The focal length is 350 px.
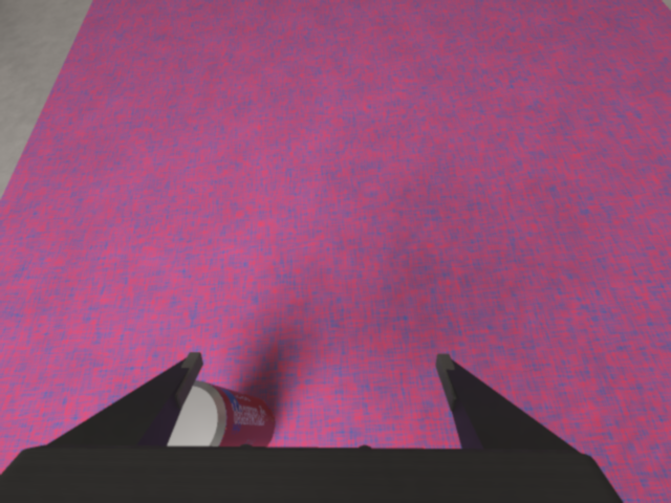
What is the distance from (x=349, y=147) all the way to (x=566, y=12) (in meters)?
0.45

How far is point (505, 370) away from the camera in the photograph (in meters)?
0.34

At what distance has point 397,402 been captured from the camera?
13.19 inches

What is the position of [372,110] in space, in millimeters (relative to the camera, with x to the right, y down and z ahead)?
(55, -208, 517)

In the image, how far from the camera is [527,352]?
0.34 m

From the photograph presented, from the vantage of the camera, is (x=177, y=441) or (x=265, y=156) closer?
(x=177, y=441)

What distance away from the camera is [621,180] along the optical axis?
1.390ft

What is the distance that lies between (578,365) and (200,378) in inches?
14.70

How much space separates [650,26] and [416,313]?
60.4 cm

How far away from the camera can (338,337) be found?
36.9 centimetres

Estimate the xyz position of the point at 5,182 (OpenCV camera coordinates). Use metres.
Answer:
(-1.378, -0.287, 1.465)

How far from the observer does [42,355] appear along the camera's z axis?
390 millimetres

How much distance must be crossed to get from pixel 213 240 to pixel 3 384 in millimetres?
266

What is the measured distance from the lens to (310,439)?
0.33 m

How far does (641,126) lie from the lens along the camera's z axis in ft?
1.50

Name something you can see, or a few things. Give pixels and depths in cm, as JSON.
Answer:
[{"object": "can", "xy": [222, 418], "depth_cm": 22.0}]

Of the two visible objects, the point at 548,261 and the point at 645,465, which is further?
the point at 548,261

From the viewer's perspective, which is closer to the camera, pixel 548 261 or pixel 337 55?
pixel 548 261
